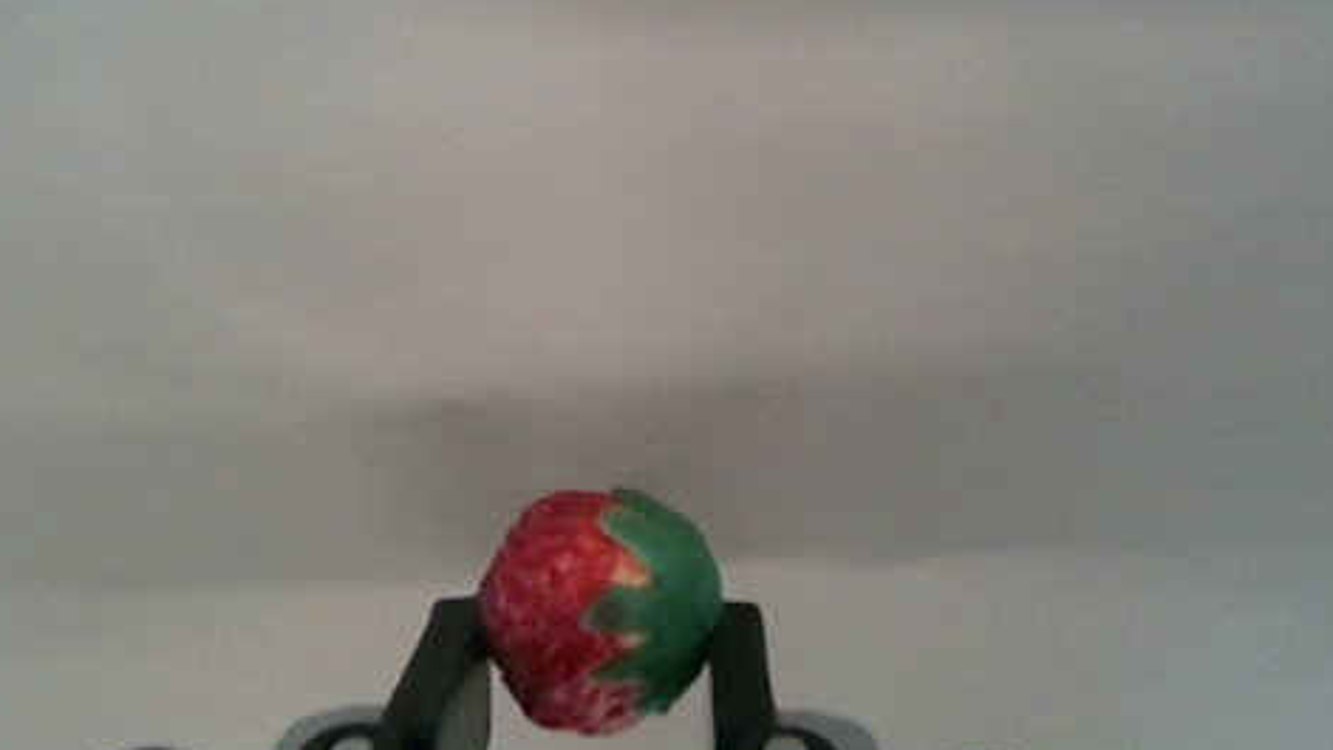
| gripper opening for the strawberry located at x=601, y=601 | 0.03 m |
